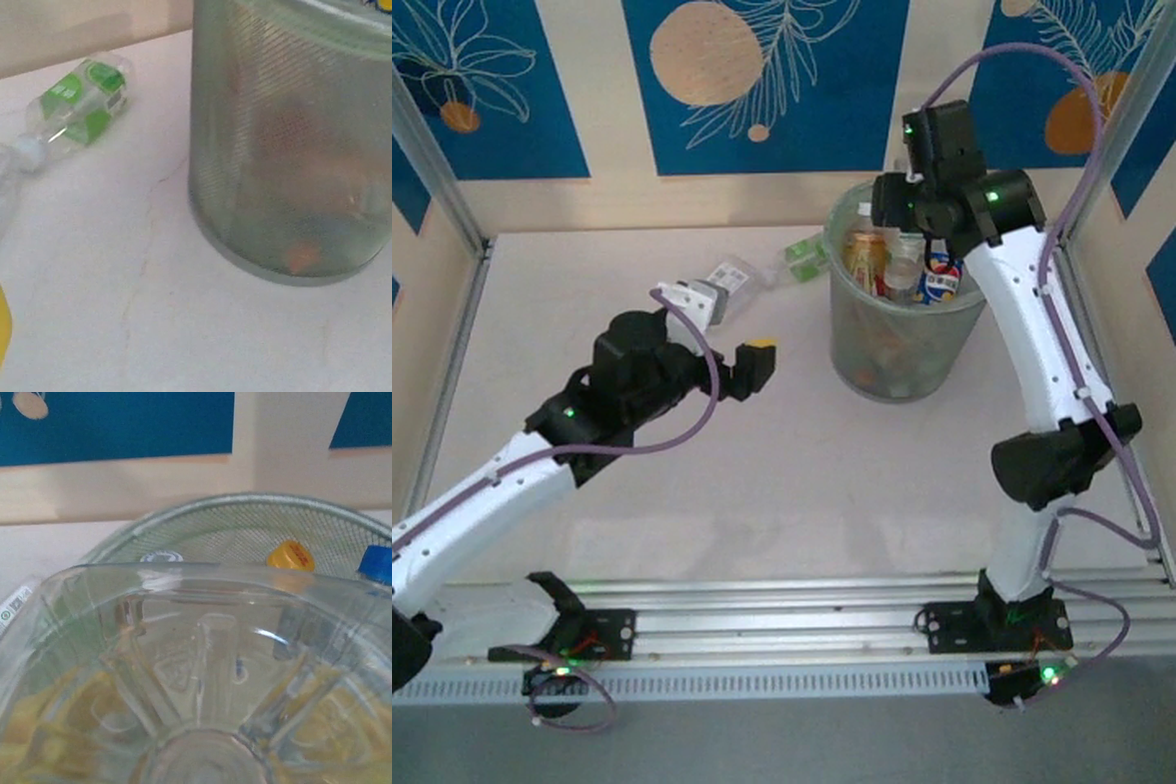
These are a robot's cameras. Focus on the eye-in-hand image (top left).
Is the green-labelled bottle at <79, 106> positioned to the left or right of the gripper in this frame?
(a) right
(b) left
b
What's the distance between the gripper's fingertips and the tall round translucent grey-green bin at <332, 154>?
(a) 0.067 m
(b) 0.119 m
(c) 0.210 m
c
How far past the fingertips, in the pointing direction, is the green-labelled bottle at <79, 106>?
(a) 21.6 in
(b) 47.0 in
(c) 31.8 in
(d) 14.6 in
d
